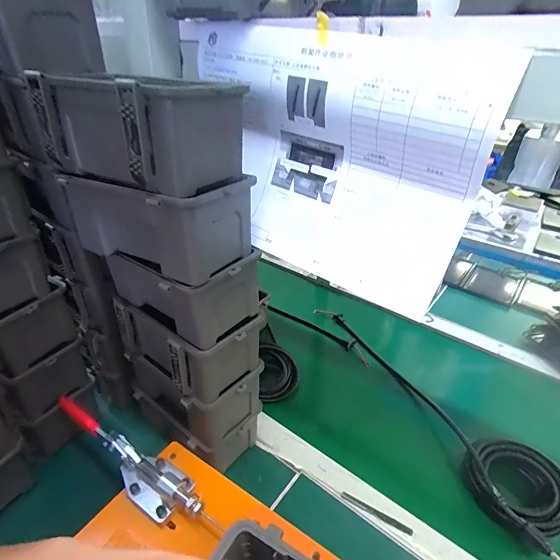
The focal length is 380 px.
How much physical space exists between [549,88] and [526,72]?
0.058 ft

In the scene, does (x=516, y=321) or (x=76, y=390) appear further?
(x=516, y=321)

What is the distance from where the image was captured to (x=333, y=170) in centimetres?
35.6

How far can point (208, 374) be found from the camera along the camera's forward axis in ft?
1.273

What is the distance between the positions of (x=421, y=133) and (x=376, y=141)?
4.0 centimetres

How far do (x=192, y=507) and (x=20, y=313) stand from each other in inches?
10.60

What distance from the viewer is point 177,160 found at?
11.14 inches

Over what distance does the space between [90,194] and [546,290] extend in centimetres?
104.3

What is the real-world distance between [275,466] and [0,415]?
338mm

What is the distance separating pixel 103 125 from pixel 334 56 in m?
0.192

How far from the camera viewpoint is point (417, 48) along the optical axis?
0.902 feet

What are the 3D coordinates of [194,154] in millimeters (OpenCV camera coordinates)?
(-66, -97, 289)

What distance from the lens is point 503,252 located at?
1.118 m

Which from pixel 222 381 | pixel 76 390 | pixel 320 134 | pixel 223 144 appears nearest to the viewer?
pixel 223 144

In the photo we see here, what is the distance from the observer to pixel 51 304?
430mm

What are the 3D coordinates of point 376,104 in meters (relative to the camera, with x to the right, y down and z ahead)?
(0.076, -0.138, 0.295)

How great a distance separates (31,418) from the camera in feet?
1.515

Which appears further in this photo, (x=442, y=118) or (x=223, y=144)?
(x=223, y=144)

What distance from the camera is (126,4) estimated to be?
15.81 inches

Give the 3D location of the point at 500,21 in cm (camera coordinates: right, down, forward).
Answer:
(14.5, -17.0, 24.7)

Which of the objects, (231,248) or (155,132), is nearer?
(155,132)

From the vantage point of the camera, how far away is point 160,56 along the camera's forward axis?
16.38 inches

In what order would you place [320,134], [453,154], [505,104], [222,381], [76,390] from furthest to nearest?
[76,390]
[222,381]
[320,134]
[453,154]
[505,104]
